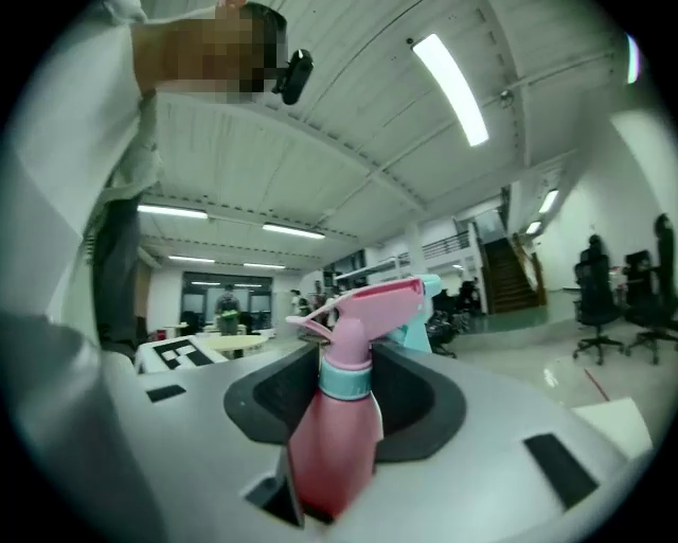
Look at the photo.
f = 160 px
- teal collar in frame: True.
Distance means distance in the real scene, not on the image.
- spatial distance pixel (249, 191) to pixel (313, 158): 1.13 m.
